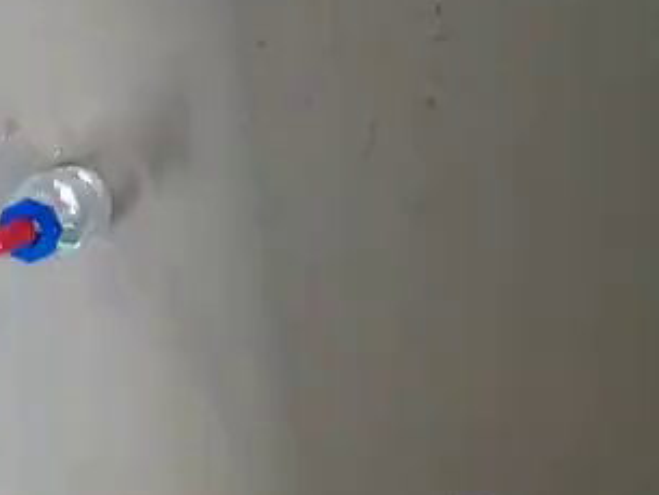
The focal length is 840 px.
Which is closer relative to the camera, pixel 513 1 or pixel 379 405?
pixel 513 1

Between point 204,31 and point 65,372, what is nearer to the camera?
point 204,31

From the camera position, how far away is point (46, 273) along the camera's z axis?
1.865 ft

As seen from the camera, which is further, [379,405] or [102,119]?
[379,405]

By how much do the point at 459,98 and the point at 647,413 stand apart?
25.9cm

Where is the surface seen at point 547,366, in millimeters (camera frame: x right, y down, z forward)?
(150, 82, 598)

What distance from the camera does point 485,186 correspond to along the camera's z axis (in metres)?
0.572

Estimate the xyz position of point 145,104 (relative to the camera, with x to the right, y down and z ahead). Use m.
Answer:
(-0.123, -0.096, 0.550)

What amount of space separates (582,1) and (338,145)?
183mm

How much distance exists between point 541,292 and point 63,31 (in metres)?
0.368

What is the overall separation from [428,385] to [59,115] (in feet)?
1.035

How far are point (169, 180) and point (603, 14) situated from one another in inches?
12.03

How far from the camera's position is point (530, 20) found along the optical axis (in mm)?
553

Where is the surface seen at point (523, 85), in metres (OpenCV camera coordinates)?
(0.127, -0.107, 0.561)

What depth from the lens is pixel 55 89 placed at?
0.544 metres

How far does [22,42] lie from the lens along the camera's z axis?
1.763 feet

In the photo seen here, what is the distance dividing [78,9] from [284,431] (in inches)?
12.71

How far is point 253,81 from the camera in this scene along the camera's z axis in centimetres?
55.1

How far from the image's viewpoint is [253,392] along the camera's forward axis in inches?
23.30

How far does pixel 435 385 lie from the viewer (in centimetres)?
59.7

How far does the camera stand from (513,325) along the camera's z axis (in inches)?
23.30
